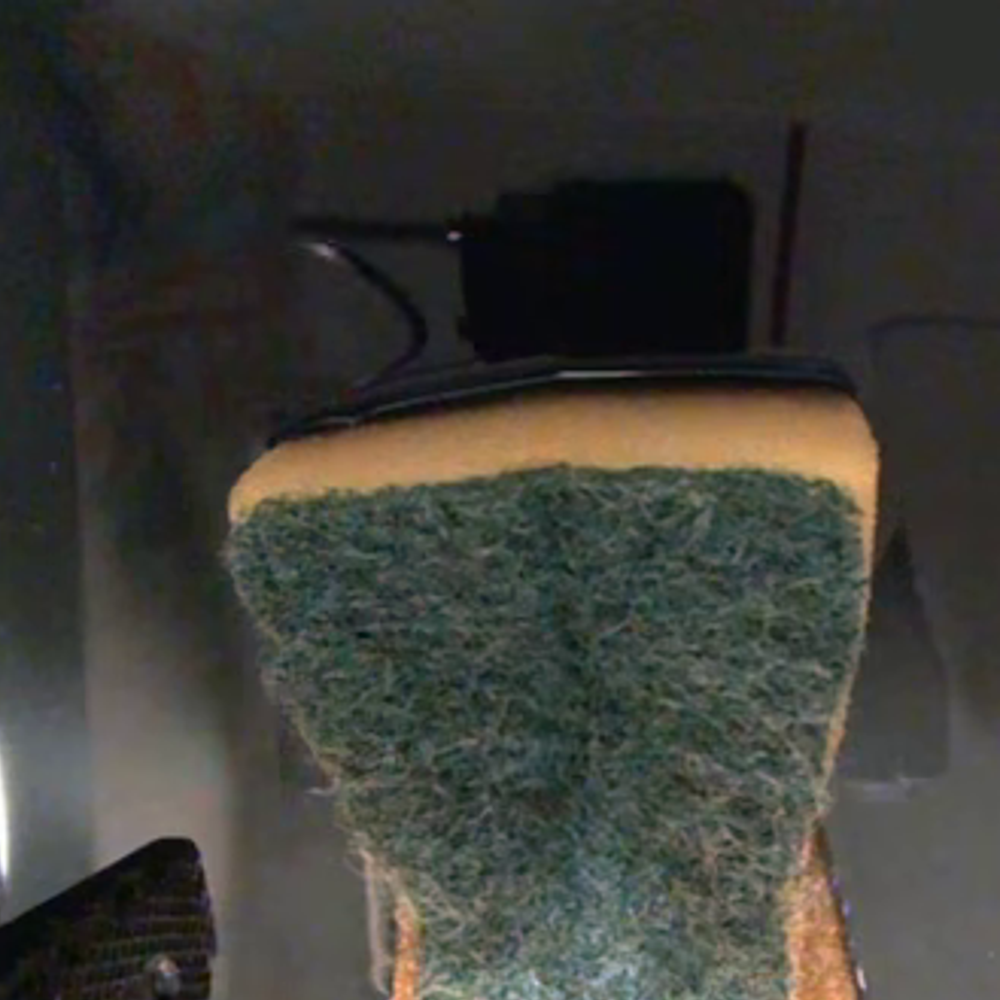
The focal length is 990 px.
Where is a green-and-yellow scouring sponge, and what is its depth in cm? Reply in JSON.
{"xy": [557, 700], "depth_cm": 7.6}
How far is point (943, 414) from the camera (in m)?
0.10
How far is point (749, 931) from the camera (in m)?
0.08
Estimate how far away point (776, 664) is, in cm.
7.3
